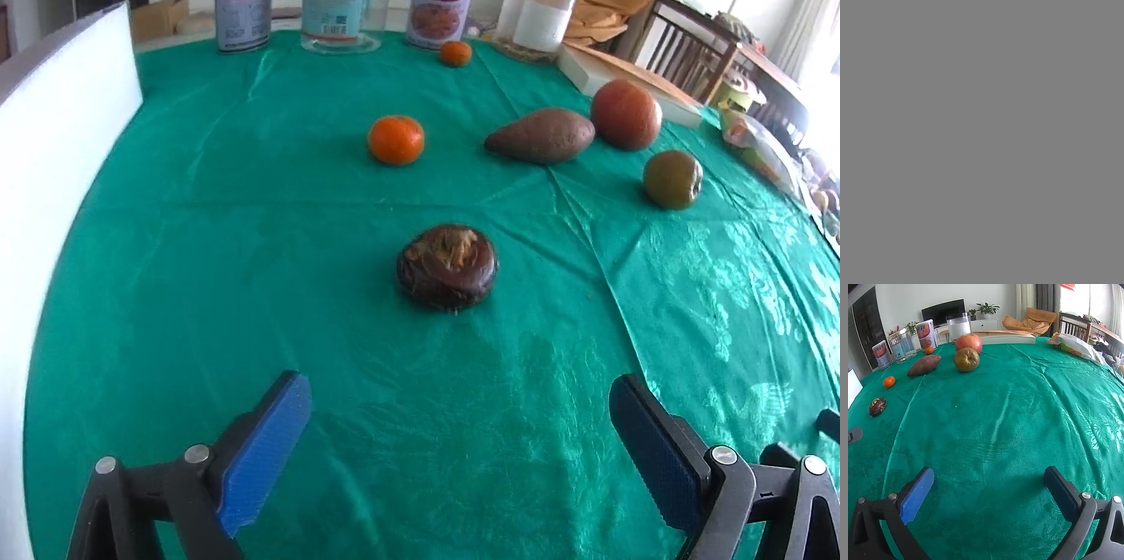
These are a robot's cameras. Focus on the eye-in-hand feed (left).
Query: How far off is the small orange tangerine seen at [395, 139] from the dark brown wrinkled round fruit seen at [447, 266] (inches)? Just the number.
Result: 4
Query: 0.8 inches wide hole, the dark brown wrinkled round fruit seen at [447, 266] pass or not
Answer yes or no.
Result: no
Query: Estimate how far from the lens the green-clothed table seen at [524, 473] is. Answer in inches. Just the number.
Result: 5
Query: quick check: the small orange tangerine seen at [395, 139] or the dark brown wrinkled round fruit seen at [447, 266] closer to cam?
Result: dark brown wrinkled round fruit
